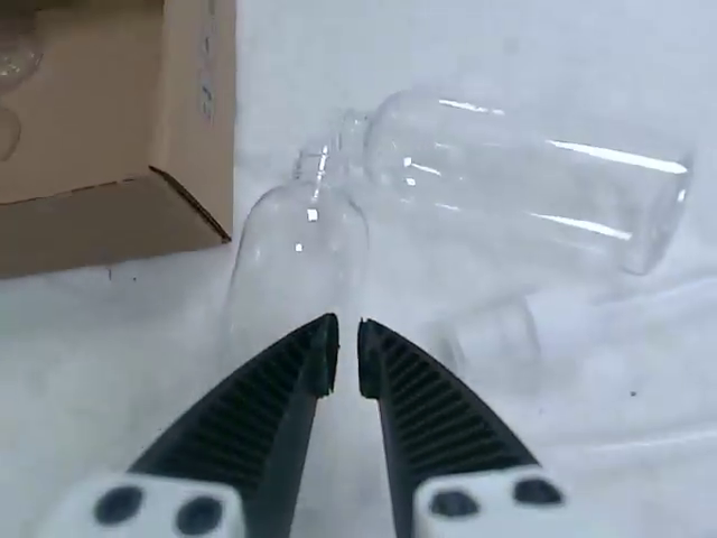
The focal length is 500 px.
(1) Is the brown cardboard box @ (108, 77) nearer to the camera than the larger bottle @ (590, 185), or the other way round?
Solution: larger bottle
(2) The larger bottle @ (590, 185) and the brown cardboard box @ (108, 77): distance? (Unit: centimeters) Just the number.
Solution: 24.7
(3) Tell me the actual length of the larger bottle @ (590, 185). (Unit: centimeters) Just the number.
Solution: 14.4
